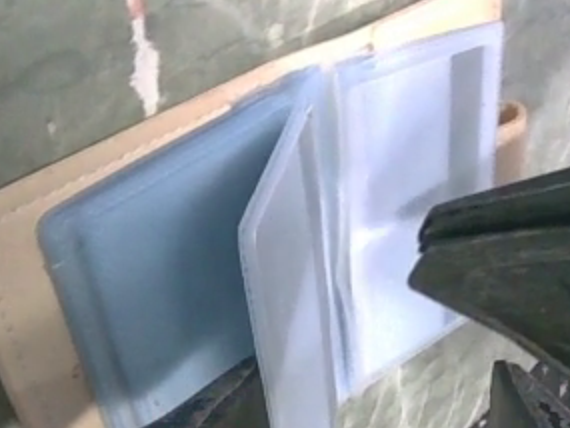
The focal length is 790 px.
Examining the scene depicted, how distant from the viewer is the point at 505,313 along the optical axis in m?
0.178

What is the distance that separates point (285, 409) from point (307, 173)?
4.8 centimetres

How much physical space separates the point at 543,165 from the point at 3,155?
209 mm

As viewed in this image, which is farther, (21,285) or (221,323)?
(221,323)

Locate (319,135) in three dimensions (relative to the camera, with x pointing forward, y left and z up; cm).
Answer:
(17.1, -0.8, 1.7)

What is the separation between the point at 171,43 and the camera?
150 mm

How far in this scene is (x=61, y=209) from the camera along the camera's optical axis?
13.3 centimetres

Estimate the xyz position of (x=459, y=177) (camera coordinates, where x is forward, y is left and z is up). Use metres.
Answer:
(0.213, -0.048, 0.010)

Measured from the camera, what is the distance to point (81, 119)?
5.56 inches

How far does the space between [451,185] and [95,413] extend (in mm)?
110

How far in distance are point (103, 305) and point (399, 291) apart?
0.308 ft

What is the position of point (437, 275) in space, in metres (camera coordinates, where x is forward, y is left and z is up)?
(0.177, -0.035, -0.014)

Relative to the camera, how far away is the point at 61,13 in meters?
0.133

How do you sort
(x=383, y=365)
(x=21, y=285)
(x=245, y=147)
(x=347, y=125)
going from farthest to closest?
(x=383, y=365), (x=347, y=125), (x=245, y=147), (x=21, y=285)

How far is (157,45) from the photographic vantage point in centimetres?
14.8

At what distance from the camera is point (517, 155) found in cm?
24.0

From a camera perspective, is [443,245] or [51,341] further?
[443,245]

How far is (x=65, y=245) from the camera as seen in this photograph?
0.134 meters

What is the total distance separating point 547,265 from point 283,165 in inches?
2.51

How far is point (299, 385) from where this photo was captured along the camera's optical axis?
15.9 centimetres

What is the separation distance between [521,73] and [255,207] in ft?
0.504

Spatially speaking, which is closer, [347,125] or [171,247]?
[171,247]

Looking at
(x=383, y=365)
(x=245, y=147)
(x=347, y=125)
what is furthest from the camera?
(x=383, y=365)
